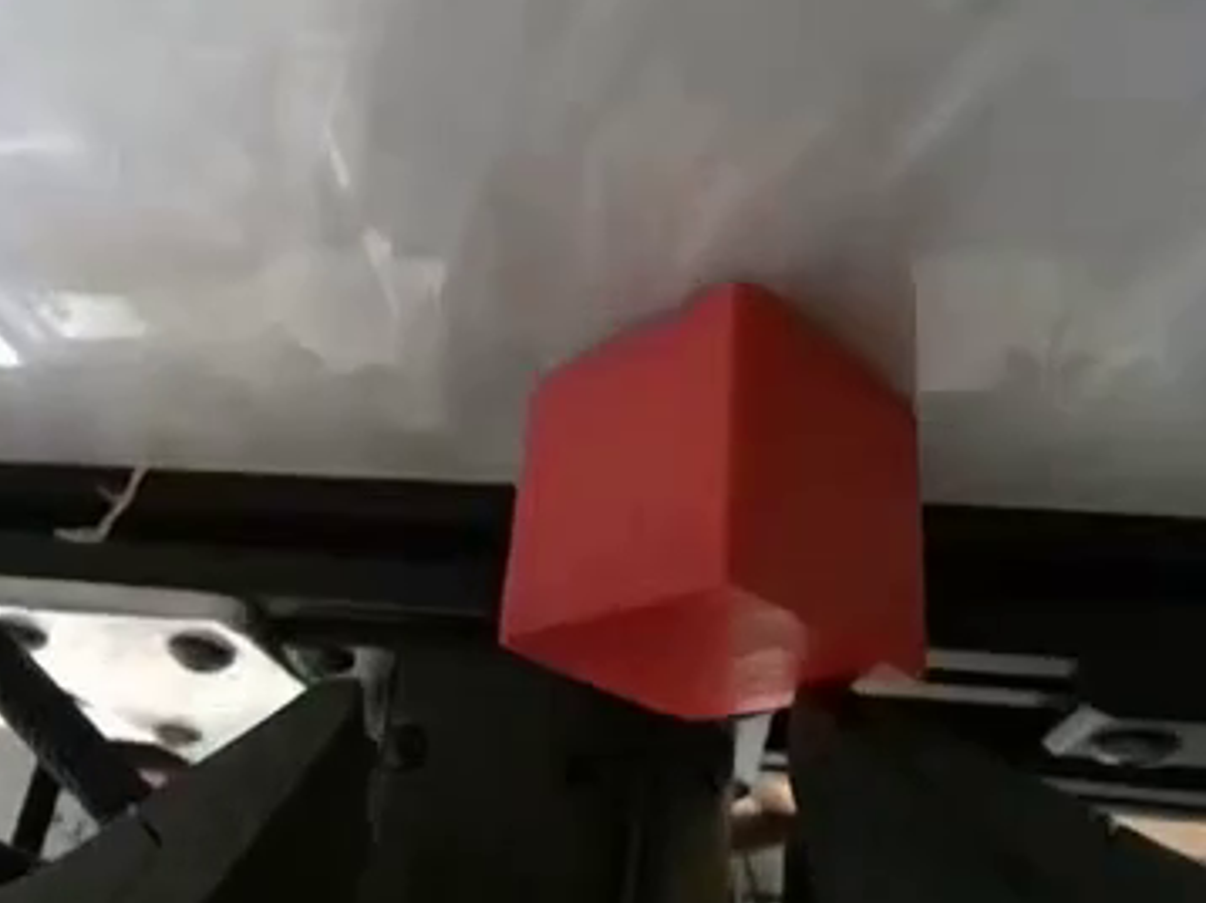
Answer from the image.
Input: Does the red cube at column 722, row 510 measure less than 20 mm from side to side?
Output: no
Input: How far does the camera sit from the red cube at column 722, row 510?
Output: 89 mm
